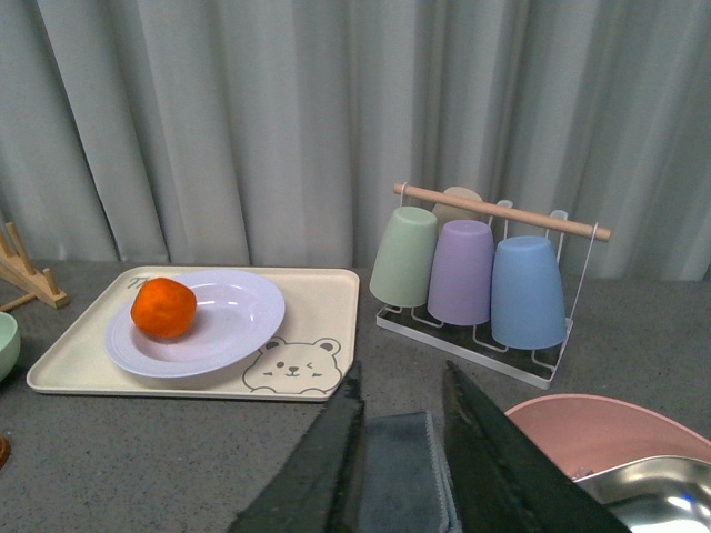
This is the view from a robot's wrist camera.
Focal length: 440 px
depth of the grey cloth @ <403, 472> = 39.6 cm.
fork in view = False.
